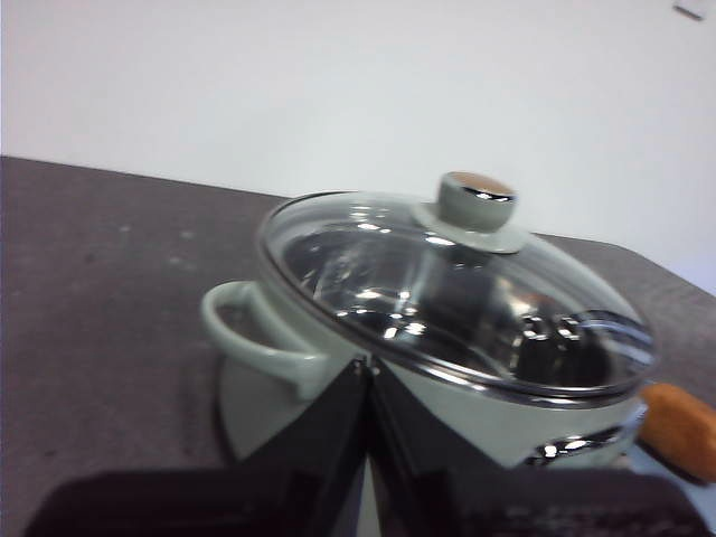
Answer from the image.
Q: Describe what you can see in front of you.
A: A pale pot with a clear glass lid sits on a dark grey surface in front of a white wall, with an orange-brown object at the right edge and dark gripper fingers in the foreground.
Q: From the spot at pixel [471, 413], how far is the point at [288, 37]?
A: ~0.659 m.
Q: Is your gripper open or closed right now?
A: My gripper looks closed, with its dark fingers meeting at the tips.
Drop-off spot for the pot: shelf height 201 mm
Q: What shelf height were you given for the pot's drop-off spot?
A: The shelf height given for the pot's drop-off spot is 201 mm.
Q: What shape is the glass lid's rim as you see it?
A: Oval
